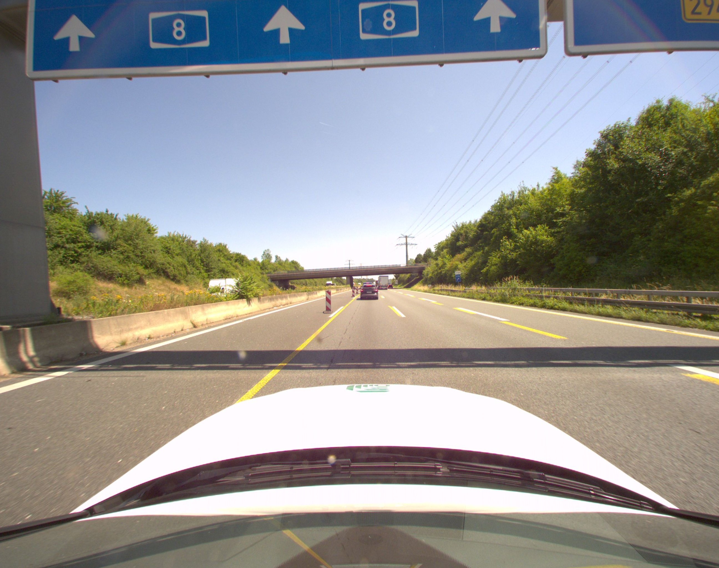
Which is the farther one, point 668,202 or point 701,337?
point 668,202

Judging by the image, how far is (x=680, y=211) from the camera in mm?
14069

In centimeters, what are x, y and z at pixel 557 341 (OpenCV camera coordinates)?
(492, 149, 684)

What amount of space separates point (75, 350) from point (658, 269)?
962 inches

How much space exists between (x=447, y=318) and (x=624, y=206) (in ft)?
54.1

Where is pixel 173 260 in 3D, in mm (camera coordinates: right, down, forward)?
(-33817, -3908, 47666)

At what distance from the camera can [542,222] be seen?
29681 millimetres

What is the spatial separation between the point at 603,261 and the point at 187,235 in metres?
67.8

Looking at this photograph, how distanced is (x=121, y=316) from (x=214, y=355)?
3.55m

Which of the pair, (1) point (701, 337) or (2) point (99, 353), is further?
(1) point (701, 337)

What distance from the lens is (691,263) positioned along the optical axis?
13374mm

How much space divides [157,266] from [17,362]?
46411 mm

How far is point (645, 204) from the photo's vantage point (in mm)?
17525

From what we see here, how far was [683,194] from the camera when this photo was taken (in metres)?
13.9

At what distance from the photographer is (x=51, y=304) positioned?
628 cm

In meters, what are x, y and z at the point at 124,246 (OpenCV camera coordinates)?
(-33.90, -5.03, 38.06)

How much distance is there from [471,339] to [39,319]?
1017cm

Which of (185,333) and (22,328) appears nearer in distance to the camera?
(22,328)

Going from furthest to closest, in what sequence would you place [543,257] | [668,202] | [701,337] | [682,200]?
1. [543,257]
2. [668,202]
3. [682,200]
4. [701,337]

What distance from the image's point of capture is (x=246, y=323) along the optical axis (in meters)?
10.9

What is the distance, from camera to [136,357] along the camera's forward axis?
5.93 meters

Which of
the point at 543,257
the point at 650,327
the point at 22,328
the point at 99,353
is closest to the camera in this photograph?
the point at 22,328

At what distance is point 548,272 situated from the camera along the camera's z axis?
24.5m
